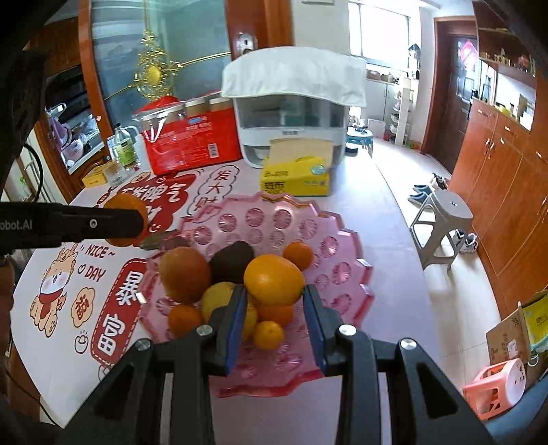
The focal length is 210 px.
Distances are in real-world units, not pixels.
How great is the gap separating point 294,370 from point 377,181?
44.7 cm

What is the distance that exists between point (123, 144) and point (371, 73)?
9.806 ft

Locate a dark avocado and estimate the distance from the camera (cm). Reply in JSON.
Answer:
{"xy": [233, 260], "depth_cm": 25.9}

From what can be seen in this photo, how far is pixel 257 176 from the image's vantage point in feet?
1.615

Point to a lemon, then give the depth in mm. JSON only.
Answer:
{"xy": [219, 298], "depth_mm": 196}

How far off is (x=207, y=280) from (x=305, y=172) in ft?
0.888

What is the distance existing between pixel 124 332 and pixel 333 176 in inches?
20.73

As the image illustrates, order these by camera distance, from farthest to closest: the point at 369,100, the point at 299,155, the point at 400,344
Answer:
1. the point at 369,100
2. the point at 299,155
3. the point at 400,344

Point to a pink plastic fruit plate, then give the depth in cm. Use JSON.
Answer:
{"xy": [346, 246], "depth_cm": 25.0}

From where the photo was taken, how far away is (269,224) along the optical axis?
318 millimetres

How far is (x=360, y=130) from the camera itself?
1.397 metres

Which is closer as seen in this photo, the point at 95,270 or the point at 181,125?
the point at 95,270

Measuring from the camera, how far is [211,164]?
55.3 centimetres

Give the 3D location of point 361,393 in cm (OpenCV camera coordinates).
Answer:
(2.6, 4.7, 4.5)

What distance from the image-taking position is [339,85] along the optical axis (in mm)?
319

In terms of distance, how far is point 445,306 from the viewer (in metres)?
0.866

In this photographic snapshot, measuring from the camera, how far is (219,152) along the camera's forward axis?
531mm

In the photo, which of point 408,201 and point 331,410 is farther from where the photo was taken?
point 408,201

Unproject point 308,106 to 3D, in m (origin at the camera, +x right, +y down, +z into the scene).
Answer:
(0.074, -0.280, 0.389)

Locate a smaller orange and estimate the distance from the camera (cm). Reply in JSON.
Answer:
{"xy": [274, 279], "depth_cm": 11.0}

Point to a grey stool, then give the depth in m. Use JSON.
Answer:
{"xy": [442, 219], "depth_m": 0.867}

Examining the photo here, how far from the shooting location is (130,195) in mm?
123
